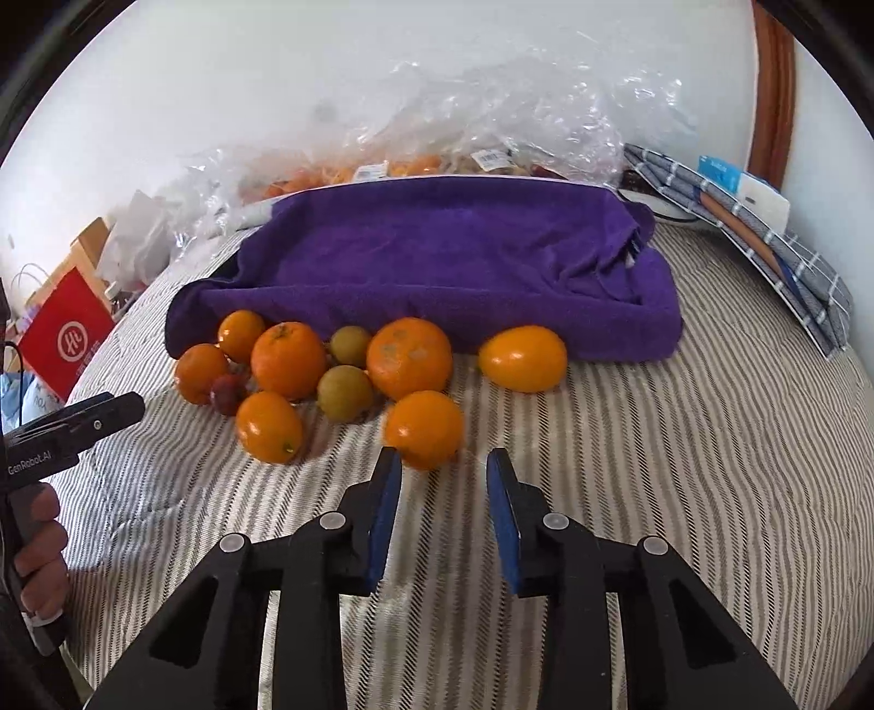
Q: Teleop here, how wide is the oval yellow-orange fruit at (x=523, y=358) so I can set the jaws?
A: Roughly 0.042 m.
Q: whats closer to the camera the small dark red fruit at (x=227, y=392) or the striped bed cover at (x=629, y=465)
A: The striped bed cover.
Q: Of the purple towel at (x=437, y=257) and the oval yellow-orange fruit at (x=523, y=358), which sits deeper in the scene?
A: The purple towel.
